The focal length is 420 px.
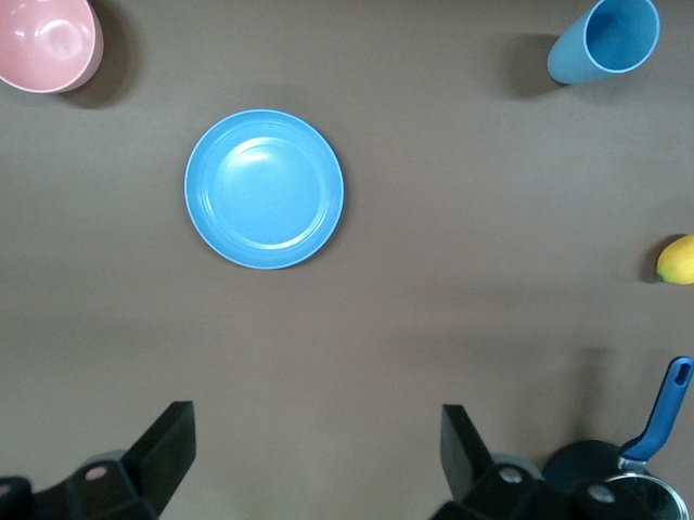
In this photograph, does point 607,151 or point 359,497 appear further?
point 359,497

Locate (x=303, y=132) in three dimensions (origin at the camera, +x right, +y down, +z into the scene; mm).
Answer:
(-59, -162, 527)

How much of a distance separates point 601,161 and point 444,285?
0.26 m

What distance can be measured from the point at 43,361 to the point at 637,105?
874 mm

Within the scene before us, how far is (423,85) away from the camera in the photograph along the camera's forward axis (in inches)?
20.79

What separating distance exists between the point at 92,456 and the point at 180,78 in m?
0.55

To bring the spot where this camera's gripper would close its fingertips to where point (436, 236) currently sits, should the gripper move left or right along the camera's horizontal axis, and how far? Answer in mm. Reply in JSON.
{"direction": "right", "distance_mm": 127}

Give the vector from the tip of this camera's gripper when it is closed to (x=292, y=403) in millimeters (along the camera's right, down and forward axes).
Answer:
(-72, 145, 439)

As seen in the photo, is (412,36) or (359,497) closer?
(412,36)

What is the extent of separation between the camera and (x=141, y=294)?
1.867ft

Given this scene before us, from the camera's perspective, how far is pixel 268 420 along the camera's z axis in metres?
0.61

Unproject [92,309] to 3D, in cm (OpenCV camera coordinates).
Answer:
(-35.3, 6.6, 57.2)

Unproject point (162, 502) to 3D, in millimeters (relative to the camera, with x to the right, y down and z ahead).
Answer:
(-56, 72, 124)

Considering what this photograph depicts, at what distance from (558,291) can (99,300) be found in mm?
634

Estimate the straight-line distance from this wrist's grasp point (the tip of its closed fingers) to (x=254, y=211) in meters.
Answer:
0.42

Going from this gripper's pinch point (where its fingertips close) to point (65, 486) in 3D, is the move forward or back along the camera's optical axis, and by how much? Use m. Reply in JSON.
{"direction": "back", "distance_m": 0.063}

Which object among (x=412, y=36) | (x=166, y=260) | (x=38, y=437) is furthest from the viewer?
(x=38, y=437)

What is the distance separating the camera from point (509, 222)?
0.56 m

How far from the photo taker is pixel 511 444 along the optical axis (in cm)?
62.3

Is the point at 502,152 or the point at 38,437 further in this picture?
the point at 38,437

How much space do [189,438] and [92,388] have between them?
557 millimetres

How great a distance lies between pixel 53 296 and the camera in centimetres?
56.7

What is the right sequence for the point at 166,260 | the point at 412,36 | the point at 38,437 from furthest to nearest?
the point at 38,437, the point at 166,260, the point at 412,36

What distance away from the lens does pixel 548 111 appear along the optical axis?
0.54 meters

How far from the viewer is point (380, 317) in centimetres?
58.2

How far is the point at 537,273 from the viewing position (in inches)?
22.66

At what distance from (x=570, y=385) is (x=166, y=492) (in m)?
0.62
